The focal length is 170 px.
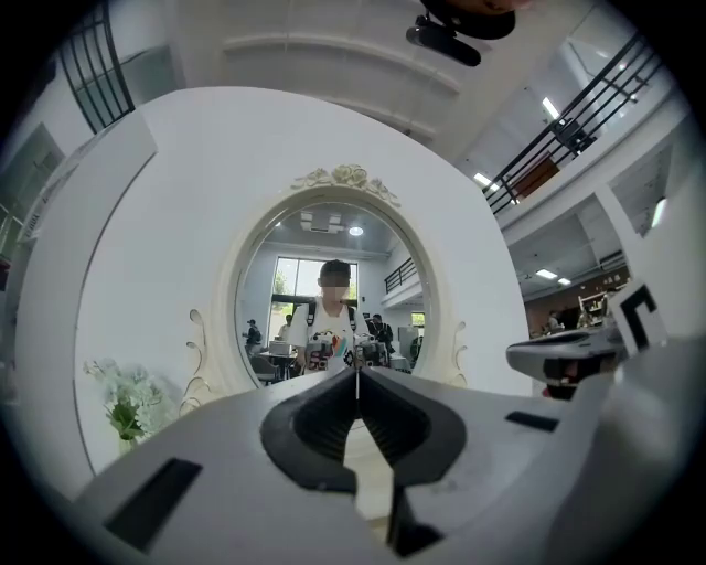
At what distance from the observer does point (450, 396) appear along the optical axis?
60 mm

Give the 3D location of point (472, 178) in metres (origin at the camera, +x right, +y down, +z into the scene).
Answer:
(3.483, -3.125, 3.811)

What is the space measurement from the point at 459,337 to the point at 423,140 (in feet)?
16.891

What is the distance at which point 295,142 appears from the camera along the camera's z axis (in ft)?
1.558

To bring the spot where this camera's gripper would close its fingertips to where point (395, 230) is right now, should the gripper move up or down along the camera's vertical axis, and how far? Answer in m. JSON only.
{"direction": "up", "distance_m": 0.210}

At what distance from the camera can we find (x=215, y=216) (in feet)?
1.067

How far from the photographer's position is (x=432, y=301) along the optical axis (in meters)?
0.395

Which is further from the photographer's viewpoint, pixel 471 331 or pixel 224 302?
pixel 471 331

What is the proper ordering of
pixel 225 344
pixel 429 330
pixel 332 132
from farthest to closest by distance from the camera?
1. pixel 332 132
2. pixel 429 330
3. pixel 225 344

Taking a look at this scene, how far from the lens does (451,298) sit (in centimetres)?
39.5

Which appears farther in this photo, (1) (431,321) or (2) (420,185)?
(2) (420,185)

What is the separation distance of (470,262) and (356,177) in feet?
1.525

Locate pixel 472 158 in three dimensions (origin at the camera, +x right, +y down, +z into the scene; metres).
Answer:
(3.233, -3.446, 3.335)

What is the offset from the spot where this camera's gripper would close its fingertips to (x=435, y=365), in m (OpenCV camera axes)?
(0.171, 0.129, 0.217)

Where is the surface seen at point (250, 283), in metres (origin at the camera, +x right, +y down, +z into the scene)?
(-0.227, -0.002, 0.330)

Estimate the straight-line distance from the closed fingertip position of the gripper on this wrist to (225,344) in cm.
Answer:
28.2

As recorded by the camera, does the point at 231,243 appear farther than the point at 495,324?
No

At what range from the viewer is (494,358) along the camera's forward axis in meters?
0.419

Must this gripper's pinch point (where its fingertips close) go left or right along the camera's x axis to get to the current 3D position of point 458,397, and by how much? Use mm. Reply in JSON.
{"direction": "right", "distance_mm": 38}

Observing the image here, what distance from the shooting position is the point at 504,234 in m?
2.082

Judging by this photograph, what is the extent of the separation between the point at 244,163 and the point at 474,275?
839 mm

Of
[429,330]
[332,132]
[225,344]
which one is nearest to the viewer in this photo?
[225,344]

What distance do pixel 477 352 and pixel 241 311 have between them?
60.7 centimetres

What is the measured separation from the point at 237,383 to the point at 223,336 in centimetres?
8.9

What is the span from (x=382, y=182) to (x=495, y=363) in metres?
0.673

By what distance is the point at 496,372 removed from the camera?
1.332ft

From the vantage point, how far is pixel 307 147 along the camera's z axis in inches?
18.84
